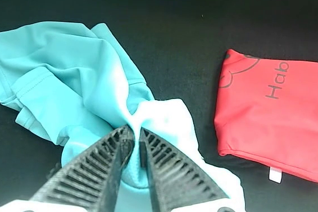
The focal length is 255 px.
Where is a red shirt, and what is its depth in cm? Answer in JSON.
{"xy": [272, 115], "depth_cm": 30.0}
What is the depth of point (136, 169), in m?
0.13
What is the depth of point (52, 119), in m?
0.26
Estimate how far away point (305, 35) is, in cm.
35.3
